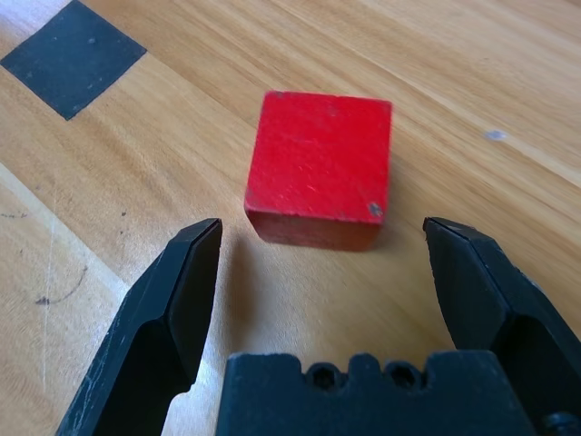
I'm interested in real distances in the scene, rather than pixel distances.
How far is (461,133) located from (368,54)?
5.7 cm

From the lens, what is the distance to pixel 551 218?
0.138m

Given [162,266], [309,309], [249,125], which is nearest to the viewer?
[162,266]

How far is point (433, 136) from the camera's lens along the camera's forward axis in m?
0.152

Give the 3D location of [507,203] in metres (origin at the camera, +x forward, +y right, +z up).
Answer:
(0.141, 0.090, 0.005)

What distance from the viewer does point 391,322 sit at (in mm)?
130

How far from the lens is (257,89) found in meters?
0.165

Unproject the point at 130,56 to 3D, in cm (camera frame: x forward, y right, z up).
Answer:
(17.5, -7.6, 7.9)

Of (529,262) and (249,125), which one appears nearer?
(529,262)

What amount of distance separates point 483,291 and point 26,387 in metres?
0.154

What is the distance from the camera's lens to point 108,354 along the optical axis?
0.070m

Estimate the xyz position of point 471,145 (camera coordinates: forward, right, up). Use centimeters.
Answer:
(15.0, 8.0, 3.0)

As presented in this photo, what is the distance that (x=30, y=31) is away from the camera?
0.184 m

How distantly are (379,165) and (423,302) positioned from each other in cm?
5.9

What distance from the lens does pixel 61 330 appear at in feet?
0.439

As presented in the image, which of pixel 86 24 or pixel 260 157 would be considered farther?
pixel 86 24

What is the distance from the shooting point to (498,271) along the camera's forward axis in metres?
0.085

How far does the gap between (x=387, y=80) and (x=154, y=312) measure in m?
0.141

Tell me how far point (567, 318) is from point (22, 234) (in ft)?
0.708

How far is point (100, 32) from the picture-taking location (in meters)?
0.181

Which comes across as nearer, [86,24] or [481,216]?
[481,216]

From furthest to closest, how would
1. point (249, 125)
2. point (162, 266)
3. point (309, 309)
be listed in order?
1. point (249, 125)
2. point (309, 309)
3. point (162, 266)

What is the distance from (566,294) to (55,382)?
190 mm
